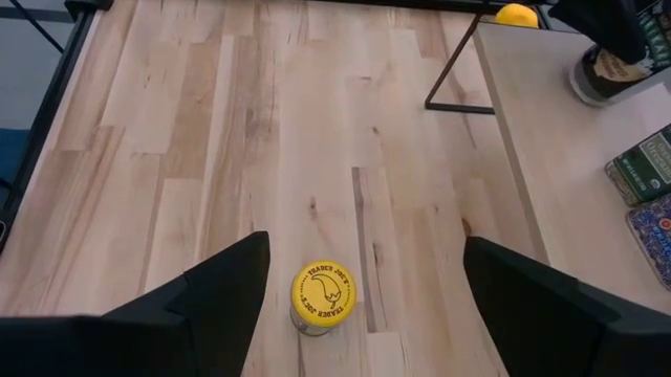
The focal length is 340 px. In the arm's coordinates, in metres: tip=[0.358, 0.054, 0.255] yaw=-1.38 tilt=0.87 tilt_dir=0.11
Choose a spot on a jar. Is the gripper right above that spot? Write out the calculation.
Jar: at (322, 293)
Spot straight below the gripper: (332, 321)
Error right in the picture ≈ -0.008 m
Error up in the picture ≈ 0.019 m
Picture right, in the arm's axes = (cos(yaw), sin(yaw)) = (cos(-1.38), sin(-1.38)) = (0.190, -0.982)
Picture up, in the arm's axes = (-sin(yaw), cos(yaw)) = (0.982, 0.190)
Move = error right × picture right + error up × picture up = -0.008 × (0.190, -0.982) + 0.019 × (0.982, 0.190) = (0.017, 0.011) m
Goal = tip + move = (0.358, 0.054) + (0.017, 0.011) = (0.375, 0.065) m
Distance to move = √(0.017² + 0.011²) = 0.02025 m
Lined up (within 0.02 m)? 0.02025 ≥ 0.02, so no
